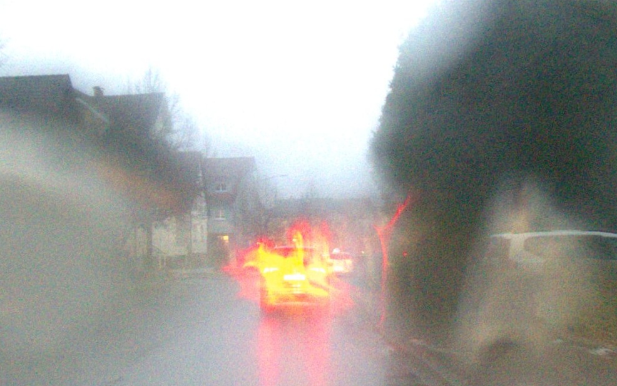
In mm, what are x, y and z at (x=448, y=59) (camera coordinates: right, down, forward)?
(2995, -2721, 21961)

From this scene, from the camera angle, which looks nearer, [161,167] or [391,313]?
[391,313]

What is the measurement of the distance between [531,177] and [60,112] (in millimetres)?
20865

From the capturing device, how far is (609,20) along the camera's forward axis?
2147 centimetres

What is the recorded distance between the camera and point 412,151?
77.9 ft

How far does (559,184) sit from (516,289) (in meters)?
3.83

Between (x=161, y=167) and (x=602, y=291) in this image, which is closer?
(x=602, y=291)

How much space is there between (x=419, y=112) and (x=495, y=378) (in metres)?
12.9

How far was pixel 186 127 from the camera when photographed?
52.6 metres

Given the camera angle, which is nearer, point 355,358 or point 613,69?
point 355,358

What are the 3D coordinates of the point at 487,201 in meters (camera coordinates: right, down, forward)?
(4.54, 0.20, 25.90)

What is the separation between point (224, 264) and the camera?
6467 cm

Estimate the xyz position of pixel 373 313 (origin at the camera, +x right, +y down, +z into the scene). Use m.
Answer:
(1.46, 2.57, 22.55)

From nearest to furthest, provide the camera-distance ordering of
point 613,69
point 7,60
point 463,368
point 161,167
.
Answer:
point 463,368 → point 7,60 → point 613,69 → point 161,167

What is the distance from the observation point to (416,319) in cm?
2060

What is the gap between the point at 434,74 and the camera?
22503 millimetres

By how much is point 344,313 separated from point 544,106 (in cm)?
708

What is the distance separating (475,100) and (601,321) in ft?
28.1

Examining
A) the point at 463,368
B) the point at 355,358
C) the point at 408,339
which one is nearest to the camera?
the point at 463,368

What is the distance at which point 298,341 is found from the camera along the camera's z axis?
81.9ft

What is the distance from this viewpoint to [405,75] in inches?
938

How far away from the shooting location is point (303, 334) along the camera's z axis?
25.0m

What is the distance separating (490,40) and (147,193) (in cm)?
3354
